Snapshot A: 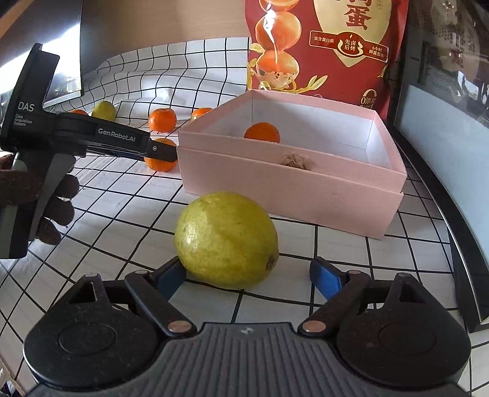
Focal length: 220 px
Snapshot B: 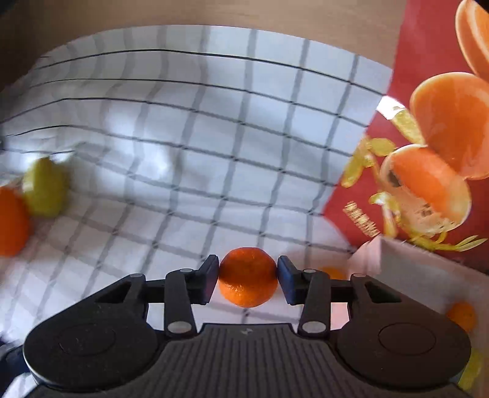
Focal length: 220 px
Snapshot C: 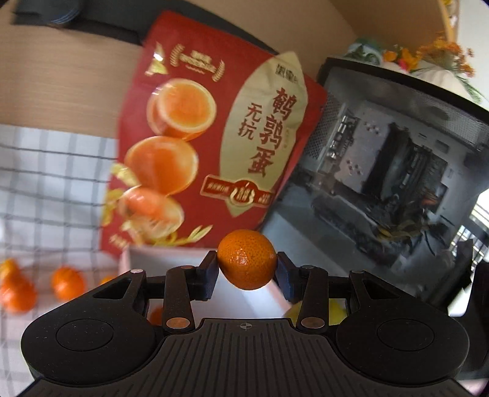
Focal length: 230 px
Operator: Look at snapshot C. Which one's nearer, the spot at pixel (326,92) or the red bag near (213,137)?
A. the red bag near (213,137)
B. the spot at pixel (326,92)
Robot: A
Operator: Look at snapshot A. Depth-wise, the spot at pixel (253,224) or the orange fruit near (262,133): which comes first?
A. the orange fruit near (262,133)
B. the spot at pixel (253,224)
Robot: B
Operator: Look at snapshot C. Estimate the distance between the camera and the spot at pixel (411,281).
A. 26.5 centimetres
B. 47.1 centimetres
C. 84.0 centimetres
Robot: A
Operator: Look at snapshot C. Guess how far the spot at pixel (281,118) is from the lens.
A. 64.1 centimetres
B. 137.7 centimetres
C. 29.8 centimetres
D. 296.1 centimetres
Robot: C
